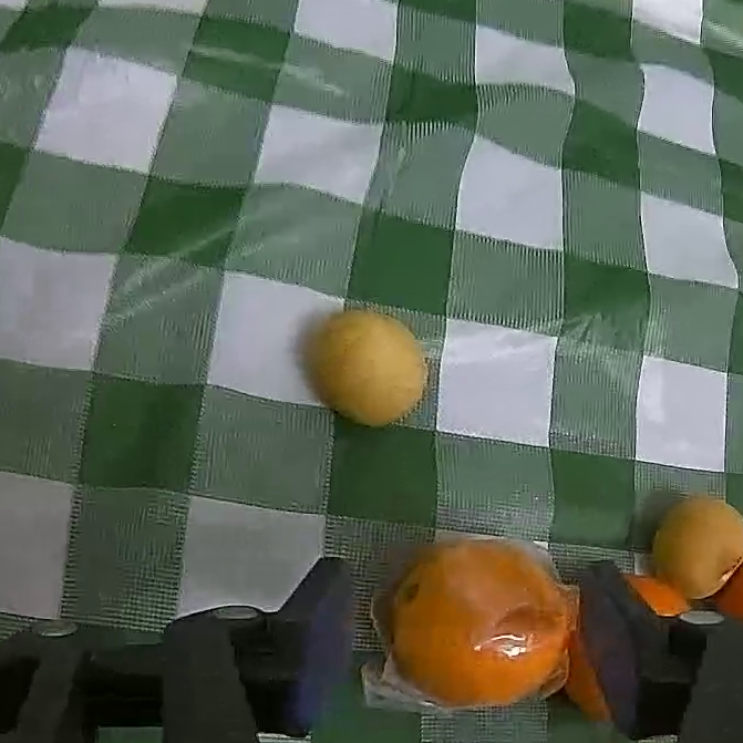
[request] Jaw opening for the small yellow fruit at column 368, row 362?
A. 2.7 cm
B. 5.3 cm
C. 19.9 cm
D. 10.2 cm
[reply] A.
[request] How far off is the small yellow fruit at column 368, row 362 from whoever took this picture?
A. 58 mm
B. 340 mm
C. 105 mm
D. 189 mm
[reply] D.
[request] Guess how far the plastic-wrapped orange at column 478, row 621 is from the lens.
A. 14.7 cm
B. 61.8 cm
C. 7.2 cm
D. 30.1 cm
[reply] A.
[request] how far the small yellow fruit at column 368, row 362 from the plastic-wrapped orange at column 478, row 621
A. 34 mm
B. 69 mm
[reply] B.
